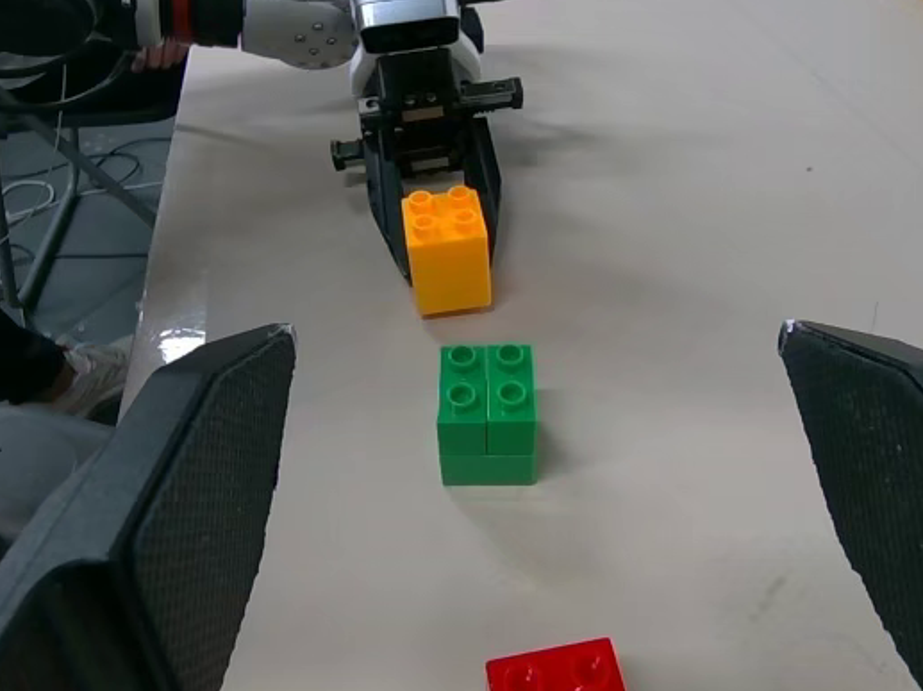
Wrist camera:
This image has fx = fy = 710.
The orange-yellow studded cube @ <447, 233> — how wide is it in reality? Reply in plain English. It measures about 2.9 cm.
The orange-yellow studded cube @ <447, 233> length? Reply in plain English. I make the orange-yellow studded cube @ <447, 233> about 4.7 cm.
What is the depth value of the orange-yellow studded cube @ <447, 233>? Reply in plain English. Roughly 27.0 cm.
Tell me the actual length of the green studded brick cube @ <463, 415>. Reply in plain English. Estimated 3.5 cm.
Not the pixel distance, the real one: how far is the orange-yellow studded cube @ <447, 233> from the green studded brick cube @ <463, 415>? Reply in plain English. About 8.1 cm apart.
what is distance of the green studded brick cube @ <463, 415> to the camera
Reply in plain English. Roughly 21.4 cm.
Width across the green studded brick cube @ <463, 415>, please. Reply in plain English. About 1.4 cm.
